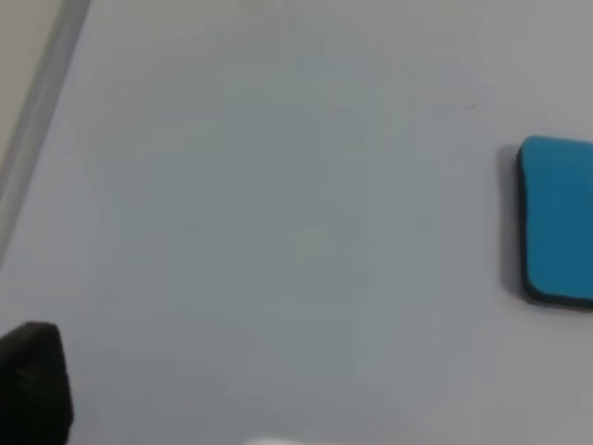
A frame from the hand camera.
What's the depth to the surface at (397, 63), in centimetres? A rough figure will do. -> Measured from the camera, the surface at (397, 63) is 47 cm away.
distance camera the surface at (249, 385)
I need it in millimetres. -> The distance between the lens and the surface at (249, 385) is 372 mm.
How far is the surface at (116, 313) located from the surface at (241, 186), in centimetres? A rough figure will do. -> The actual distance between the surface at (116, 313) and the surface at (241, 186) is close to 11 cm.
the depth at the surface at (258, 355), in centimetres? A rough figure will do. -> Seen from the camera, the surface at (258, 355) lies at a depth of 38 cm.
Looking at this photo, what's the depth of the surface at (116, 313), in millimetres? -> The camera sees the surface at (116, 313) at a depth of 387 mm.
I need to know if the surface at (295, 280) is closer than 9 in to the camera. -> No.
